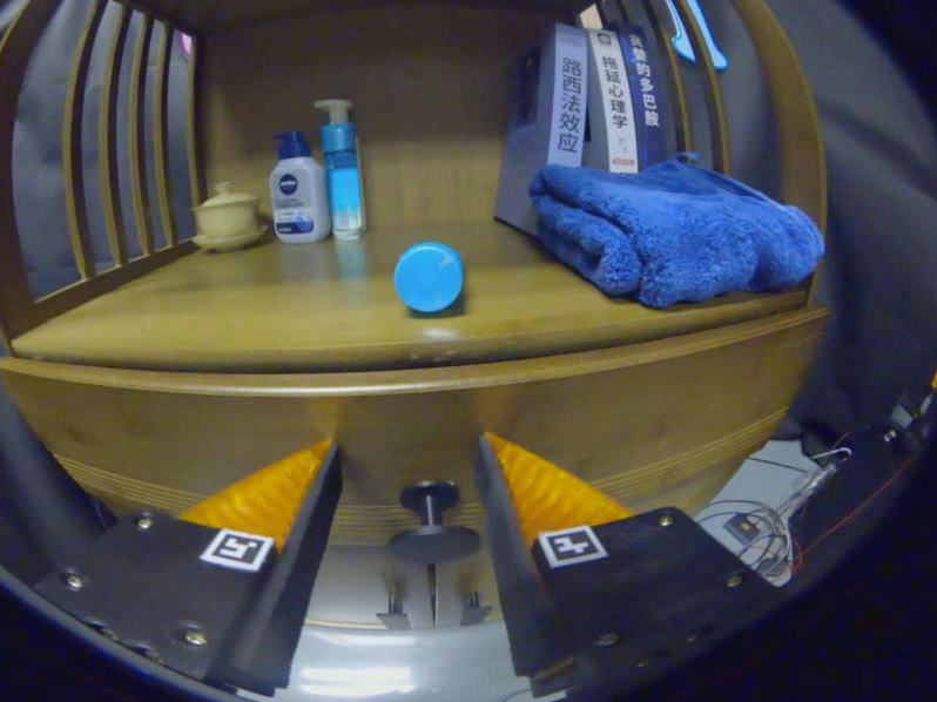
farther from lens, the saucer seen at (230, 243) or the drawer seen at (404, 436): saucer
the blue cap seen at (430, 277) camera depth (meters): 0.170
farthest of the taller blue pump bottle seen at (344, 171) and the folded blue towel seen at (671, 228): taller blue pump bottle
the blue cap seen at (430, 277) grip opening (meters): 0.031
